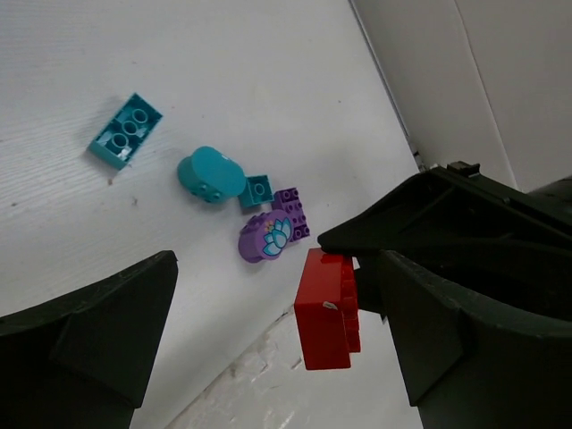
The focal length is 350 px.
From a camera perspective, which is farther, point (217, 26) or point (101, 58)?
point (217, 26)

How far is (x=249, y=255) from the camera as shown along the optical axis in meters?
0.373

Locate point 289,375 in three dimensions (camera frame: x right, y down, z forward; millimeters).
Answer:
(1, 174, 387)

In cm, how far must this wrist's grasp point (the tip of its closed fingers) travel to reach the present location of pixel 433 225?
9.0

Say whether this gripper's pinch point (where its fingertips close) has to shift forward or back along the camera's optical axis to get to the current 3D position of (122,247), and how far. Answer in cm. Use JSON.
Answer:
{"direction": "forward", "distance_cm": 15.1}

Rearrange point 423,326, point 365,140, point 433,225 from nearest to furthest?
1. point 423,326
2. point 433,225
3. point 365,140

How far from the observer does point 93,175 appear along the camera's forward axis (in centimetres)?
29.5

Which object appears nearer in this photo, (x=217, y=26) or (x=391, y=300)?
(x=391, y=300)

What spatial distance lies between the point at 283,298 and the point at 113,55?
1.005ft

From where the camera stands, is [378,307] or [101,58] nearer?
[378,307]

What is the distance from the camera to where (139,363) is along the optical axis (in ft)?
0.381

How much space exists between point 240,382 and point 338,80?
0.475 meters

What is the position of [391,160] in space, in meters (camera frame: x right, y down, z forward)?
(0.192, -0.110, 0.649)

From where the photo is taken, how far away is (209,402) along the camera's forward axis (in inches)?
12.65

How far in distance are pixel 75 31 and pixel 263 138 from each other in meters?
0.215

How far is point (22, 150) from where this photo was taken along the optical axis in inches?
10.43

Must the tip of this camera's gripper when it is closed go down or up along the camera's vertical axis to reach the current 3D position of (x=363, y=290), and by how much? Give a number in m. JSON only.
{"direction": "down", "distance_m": 0.025}

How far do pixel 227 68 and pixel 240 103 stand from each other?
45 millimetres

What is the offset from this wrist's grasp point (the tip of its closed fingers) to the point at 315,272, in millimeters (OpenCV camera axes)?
(18, 9, 15)

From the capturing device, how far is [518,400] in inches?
2.48

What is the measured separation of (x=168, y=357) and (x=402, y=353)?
0.815 ft

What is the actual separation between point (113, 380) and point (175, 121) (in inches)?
12.04

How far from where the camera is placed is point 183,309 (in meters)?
0.325

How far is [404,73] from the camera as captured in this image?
0.735m

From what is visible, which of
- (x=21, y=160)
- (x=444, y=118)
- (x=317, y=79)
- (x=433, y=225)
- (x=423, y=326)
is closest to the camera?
(x=423, y=326)

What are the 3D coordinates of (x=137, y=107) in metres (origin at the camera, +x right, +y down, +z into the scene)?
(-0.137, -0.101, 0.314)

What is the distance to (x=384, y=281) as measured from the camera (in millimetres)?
142
